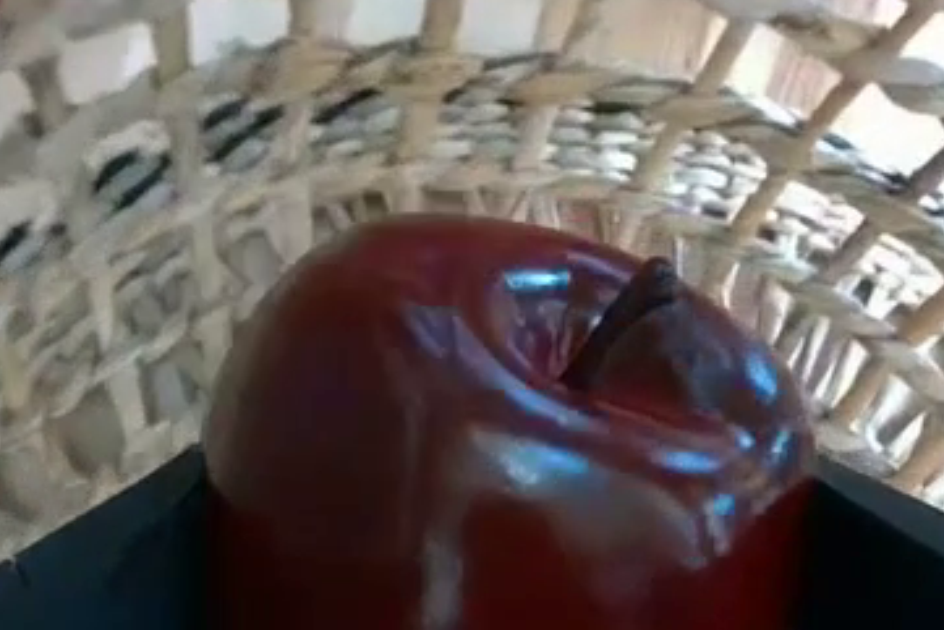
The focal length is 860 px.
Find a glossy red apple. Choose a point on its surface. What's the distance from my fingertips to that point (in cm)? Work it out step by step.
Where the fingertips would meet: at (520, 504), depth ≈ 10.9 cm
Glossy red apple: at (508, 516), depth ≈ 7.6 cm
Ahead = object depth - fingertip depth = 7.6 - 10.9 = -3.3 cm
Right of the fingertips ≈ -0.4 cm
Down from the fingertips ≈ -0.4 cm
Total distance = √(ahead² + right² + down²) = √((-3.3)² + (-0.4)² + (-0.4)²) = 3.3 cm
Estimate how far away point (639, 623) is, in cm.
7.8
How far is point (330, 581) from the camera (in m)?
0.08
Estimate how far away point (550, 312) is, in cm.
9.3
